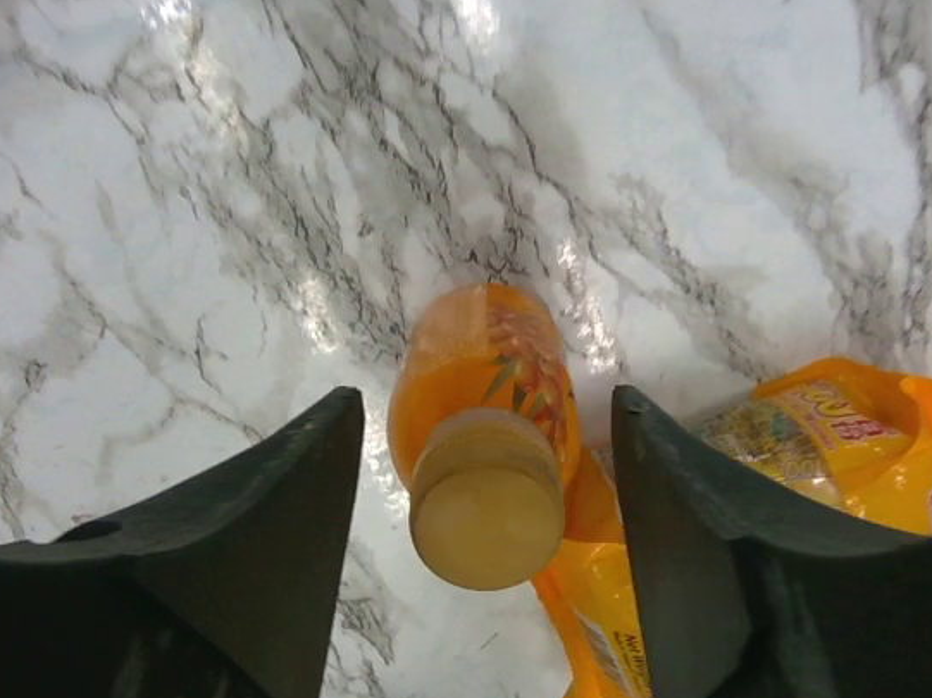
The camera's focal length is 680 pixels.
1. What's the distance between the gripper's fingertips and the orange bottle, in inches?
Around 0.3 inches, I'd say.
